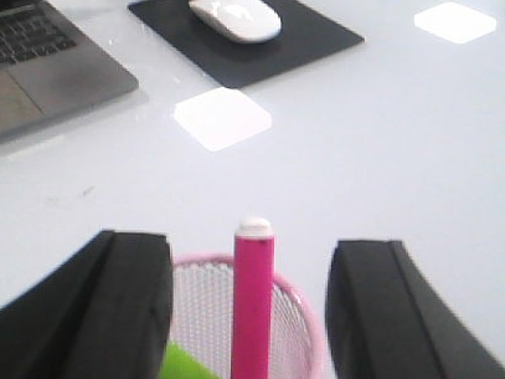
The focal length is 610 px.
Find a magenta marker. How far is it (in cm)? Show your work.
Location: (252, 269)
Opposite edges: (233, 322), (269, 323)
Size in the image = √((269 − 233)² + (323 − 322)²) = 36 px
Physical size ≈ 1.4 cm
Distance = focal length × physical size ÷ size in the image = 610 × 1.4 ÷ 36 = 23.7 cm
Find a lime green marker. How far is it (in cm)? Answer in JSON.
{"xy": [184, 374], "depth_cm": 23.5}
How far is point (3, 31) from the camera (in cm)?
57.8
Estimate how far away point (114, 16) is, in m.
0.631
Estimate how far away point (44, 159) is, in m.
0.448
